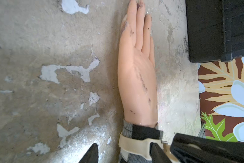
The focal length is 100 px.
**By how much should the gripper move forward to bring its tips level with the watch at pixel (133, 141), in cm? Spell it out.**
Two centimetres

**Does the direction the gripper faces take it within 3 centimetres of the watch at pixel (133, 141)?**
Yes

